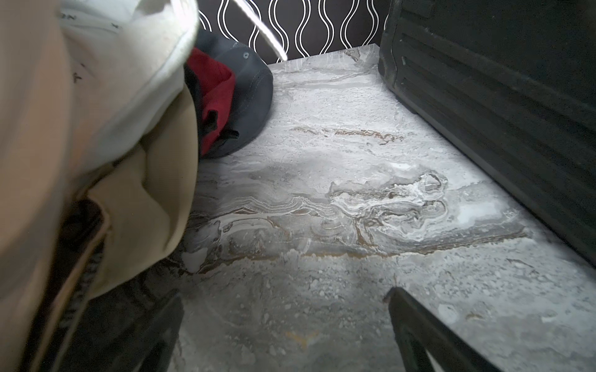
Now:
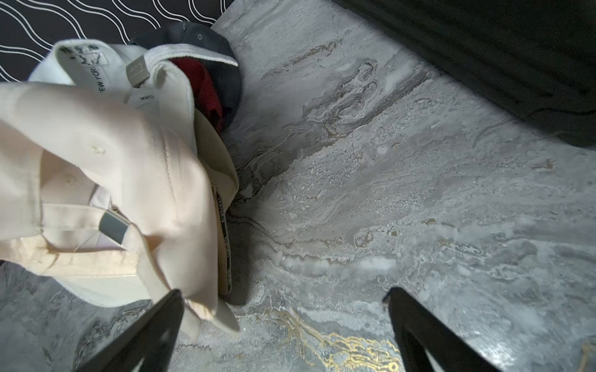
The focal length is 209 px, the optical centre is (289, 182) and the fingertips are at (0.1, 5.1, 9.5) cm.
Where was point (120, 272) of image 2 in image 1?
out of view
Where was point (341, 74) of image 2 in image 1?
[396, 172]
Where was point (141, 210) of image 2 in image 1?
out of view
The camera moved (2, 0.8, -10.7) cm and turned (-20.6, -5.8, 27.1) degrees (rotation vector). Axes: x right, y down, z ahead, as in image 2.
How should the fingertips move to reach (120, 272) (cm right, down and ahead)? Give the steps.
Match in image 1: out of view, so can't triangulate
Estimated depth ≈ 20.3 cm
Right of the camera ≈ -16.4 cm
Down from the camera ≈ 8.3 cm
Offset = (right, down, depth) − fingertips = (-16.4, 8.3, 20.3) − (0.1, 5.1, 9.5) = (-16.5, 3.2, 10.8) cm
Would the fingertips close on that exact spot? no
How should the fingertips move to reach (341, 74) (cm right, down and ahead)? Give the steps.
Match in image 1: (396, 172)
Lens distortion: small
With the camera's turn undone = (396, 172) rotated by (20.6, 5.8, -27.1) degrees = (401, 25)
Parallax in x = 401 − 341 = 60 px
Pixels from centre = 401 − 289 = 112 px
Depth = (focal length × move right − pixels from centre × move ahead) / parallax = (209 × 2 − 112 × (-10.7)) / 60 = (418 − (-1198.4)) / 60 = 1616.4 / 60 = 26.9 cm
Right of the camera ≈ 6.9 cm
Down from the camera ≈ -13.0 cm
Offset = (right, down, depth) − fingertips = (6.9, -13.0, 26.9) − (0.1, 5.1, 9.5) = (6.8, -18.1, 17.4) cm
Would the fingertips close on that exact spot? no
